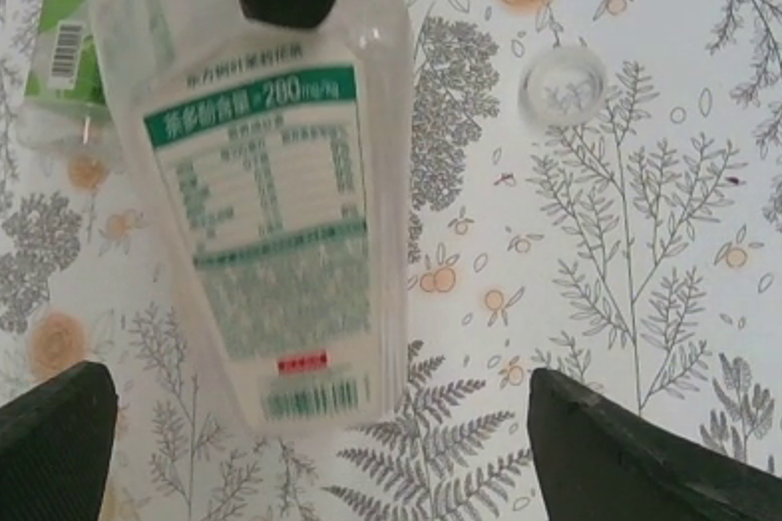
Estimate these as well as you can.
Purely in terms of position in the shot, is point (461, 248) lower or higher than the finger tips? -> In the shot, point (461, 248) appears higher than the finger tips.
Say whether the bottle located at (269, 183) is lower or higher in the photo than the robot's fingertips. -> The bottle located at (269, 183) is higher in the photo.
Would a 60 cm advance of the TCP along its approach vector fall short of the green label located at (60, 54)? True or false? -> false
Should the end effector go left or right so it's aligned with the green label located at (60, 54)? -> Left, no doubt.
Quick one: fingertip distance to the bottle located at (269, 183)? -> I'd put it at 39 mm.
